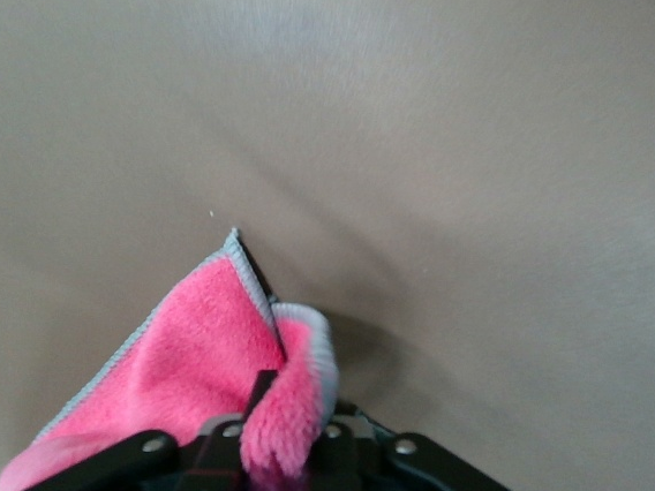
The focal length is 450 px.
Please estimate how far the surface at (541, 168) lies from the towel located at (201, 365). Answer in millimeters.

138

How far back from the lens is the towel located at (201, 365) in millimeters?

162

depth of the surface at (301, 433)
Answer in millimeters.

106

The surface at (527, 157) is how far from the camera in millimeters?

152

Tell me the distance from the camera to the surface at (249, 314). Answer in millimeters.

170

